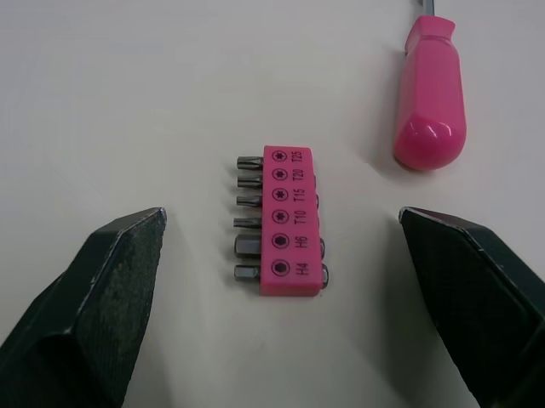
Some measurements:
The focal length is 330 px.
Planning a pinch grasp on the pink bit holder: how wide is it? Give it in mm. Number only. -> 25
